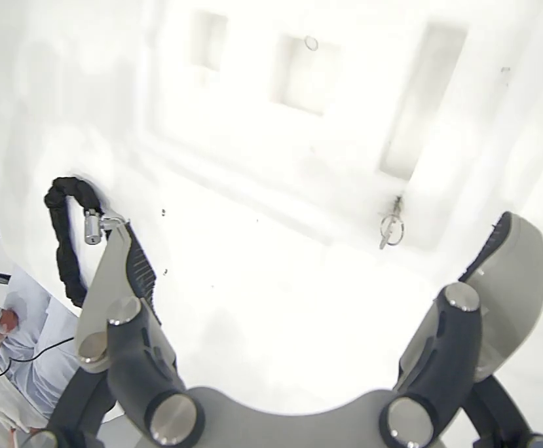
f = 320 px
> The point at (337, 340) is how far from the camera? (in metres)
Maybe 0.312 m.
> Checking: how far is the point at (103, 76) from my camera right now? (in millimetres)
Roughly 379 mm.
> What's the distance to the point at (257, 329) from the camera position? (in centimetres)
Its depth is about 36.7 cm.
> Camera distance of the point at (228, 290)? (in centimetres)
Roughly 37.2 cm.
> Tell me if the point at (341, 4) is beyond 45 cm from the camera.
no
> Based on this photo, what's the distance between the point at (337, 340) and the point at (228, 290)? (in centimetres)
It comes to 13.5 cm.
